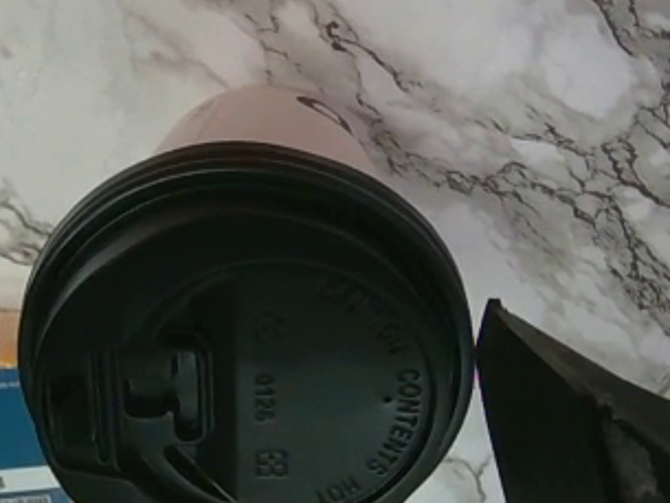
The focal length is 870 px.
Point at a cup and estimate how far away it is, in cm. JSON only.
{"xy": [244, 337], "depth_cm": 13.9}
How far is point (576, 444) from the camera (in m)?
0.10
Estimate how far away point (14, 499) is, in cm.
28.0
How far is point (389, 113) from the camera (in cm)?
26.2
